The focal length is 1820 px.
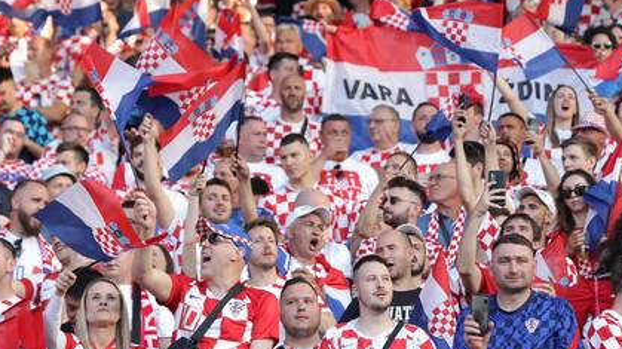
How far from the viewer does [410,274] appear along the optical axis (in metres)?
11.6

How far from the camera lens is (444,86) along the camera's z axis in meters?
15.6

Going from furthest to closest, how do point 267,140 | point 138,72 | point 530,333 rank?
point 267,140 > point 138,72 > point 530,333

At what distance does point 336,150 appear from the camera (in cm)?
1498

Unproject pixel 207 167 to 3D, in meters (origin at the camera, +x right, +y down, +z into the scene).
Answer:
(-0.86, -0.06, 14.95)

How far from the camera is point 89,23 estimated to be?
1841 centimetres

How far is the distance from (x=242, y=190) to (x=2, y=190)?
3102mm

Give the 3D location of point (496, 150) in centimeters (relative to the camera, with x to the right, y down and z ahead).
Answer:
(143, -18, 1405)

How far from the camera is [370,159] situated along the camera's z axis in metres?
15.5

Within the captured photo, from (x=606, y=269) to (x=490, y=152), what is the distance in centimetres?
201

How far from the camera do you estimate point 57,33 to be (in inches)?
778

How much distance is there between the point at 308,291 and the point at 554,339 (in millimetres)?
1550

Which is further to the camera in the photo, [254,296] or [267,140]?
[267,140]

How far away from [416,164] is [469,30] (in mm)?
1253

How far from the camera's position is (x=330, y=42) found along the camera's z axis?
16.5 metres

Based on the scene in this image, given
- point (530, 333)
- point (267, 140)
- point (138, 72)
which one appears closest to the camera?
point (530, 333)

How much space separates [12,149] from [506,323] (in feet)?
23.7

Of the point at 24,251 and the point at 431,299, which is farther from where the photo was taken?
the point at 24,251

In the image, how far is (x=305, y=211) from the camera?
501 inches

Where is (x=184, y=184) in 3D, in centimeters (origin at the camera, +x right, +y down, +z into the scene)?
(-103, 8, 1485)

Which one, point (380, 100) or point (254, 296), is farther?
point (380, 100)

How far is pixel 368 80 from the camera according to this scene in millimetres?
16202

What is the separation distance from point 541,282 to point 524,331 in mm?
1637
